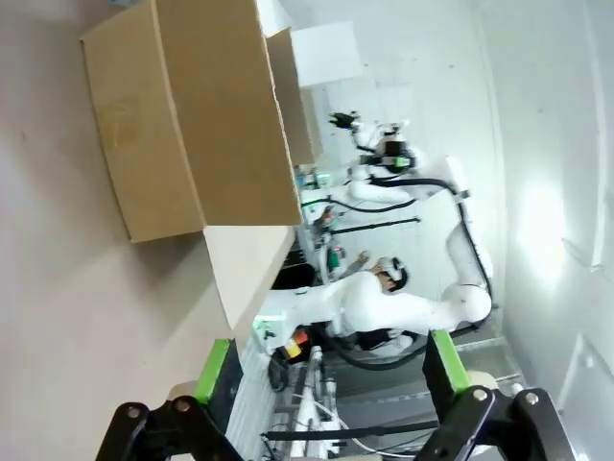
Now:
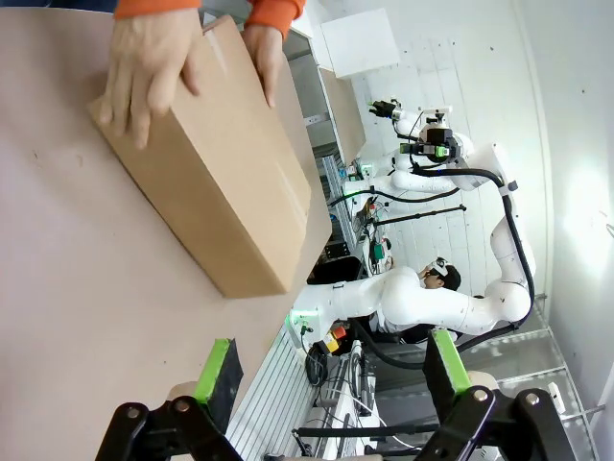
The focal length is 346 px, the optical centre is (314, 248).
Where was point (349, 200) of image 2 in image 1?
[307, 208]
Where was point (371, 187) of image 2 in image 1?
[329, 196]
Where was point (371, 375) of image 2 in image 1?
[331, 380]
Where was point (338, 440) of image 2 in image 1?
[303, 443]
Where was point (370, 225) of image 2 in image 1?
[326, 233]
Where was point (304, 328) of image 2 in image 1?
[267, 333]
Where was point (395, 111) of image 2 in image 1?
[354, 123]
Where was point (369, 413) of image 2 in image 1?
[331, 418]
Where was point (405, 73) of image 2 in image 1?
[365, 86]
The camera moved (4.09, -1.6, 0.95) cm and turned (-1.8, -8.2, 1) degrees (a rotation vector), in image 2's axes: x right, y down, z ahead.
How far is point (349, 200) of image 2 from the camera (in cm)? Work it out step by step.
In image 1: (307, 208)
Lens distortion: small
Corrected for the turn = (307, 208) rotated by (1.8, 8.2, -1) degrees = (356, 196)
Disparity in x = 356 − 349 = 7 px, too small to triangulate
Estimated depth ≈ 196.6 cm
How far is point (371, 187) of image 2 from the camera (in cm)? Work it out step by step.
In image 1: (329, 196)
Lens distortion: small
Corrected for the turn = (329, 196) rotated by (1.8, 8.2, -1) degrees = (378, 183)
Disparity in x = 378 − 371 = 7 px, too small to triangulate
Estimated depth ≈ 197.4 cm
